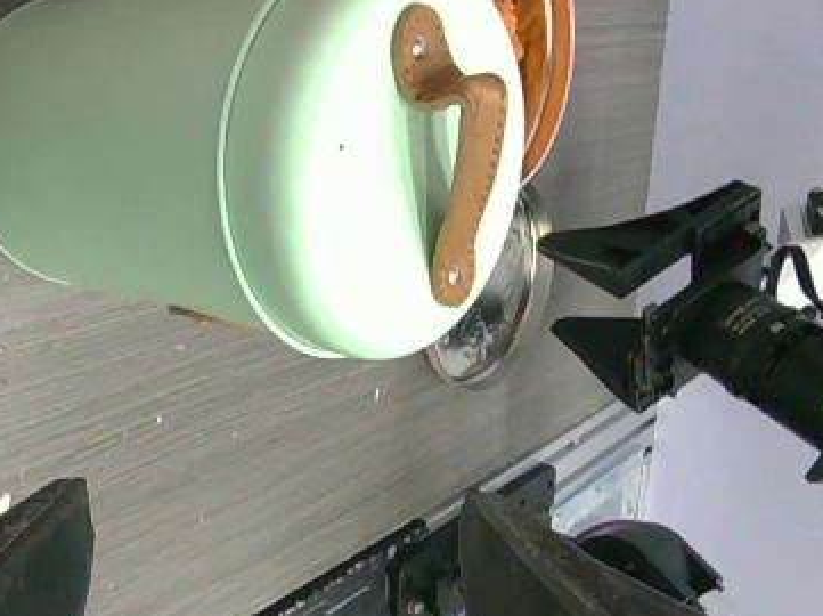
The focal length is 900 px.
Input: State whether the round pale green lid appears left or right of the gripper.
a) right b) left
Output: a
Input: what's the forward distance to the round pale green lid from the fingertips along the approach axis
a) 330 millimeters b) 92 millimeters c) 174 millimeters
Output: b
